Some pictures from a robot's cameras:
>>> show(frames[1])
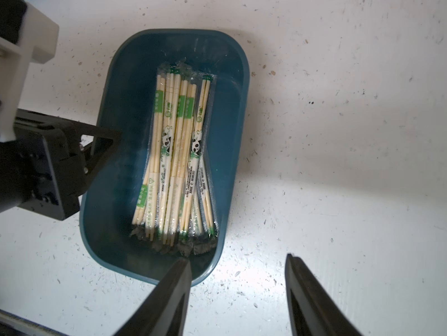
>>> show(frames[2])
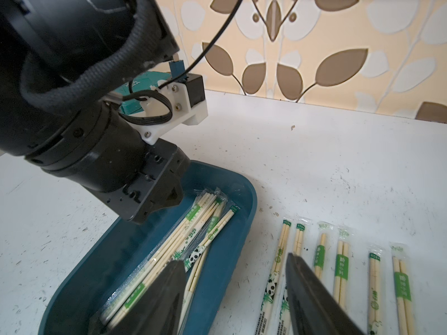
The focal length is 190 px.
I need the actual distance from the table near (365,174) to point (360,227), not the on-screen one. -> That's roughly 107mm.
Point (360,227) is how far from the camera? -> 269mm.
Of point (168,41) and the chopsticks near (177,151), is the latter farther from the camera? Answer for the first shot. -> yes
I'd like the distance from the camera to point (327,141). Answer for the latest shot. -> Its depth is about 392mm.
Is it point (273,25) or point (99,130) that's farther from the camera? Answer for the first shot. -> Point (273,25), by depth.
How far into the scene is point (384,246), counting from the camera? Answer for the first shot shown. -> Looks like 196mm.
